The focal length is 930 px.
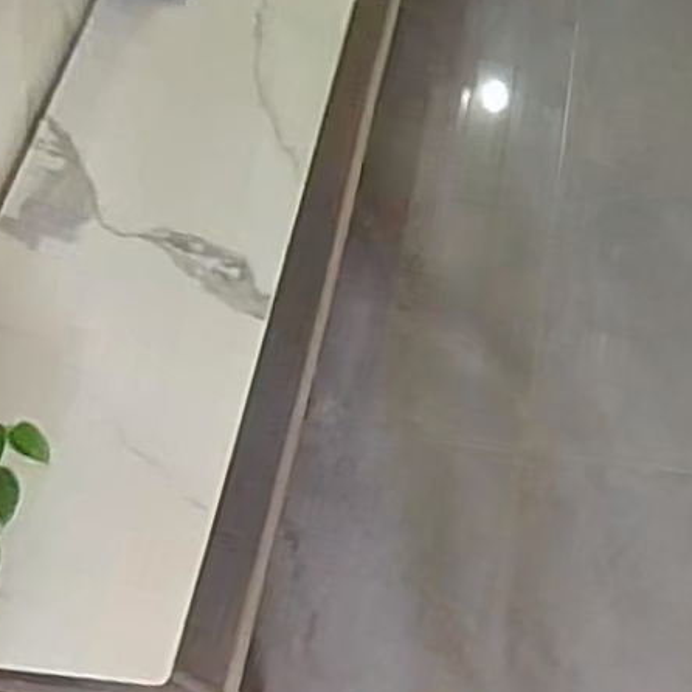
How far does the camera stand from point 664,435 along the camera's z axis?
1492 millimetres

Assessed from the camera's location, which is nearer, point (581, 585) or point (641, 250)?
point (581, 585)

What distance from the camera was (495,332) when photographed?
1580mm

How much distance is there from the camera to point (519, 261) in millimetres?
1633

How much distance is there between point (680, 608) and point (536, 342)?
1.649ft

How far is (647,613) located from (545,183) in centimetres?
77.9

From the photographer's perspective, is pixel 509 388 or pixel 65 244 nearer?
pixel 65 244

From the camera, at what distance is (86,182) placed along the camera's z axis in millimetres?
1358

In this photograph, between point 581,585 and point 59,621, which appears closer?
point 59,621

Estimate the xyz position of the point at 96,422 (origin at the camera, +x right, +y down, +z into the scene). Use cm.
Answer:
(-27.7, 8.8, 111.3)

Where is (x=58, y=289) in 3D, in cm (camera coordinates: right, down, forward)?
(-35.5, -7.0, 124.3)

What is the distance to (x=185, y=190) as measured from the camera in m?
1.315

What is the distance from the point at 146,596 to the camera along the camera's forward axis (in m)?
1.050

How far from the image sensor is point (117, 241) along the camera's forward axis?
1.276 meters

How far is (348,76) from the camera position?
141.0cm

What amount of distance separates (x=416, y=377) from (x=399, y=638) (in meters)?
0.421

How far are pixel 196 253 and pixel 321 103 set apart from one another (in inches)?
11.23

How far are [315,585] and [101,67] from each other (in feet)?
2.676

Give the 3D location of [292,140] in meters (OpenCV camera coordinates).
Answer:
(-0.069, -0.278, 1.293)

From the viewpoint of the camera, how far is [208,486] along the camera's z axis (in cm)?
107.8

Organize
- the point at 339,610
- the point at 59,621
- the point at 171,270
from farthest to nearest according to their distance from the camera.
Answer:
the point at 339,610, the point at 171,270, the point at 59,621

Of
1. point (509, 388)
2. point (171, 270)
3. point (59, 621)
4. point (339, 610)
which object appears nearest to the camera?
point (59, 621)

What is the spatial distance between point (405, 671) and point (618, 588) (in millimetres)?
353
